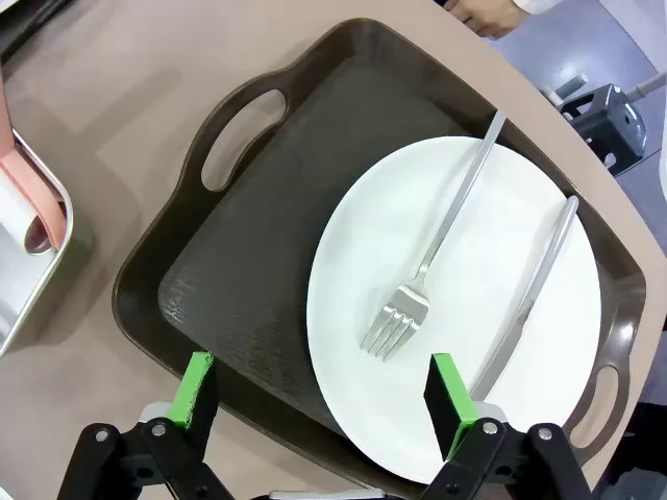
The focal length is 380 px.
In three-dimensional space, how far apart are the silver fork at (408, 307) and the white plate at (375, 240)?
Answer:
That's roughly 4.9 centimeters.
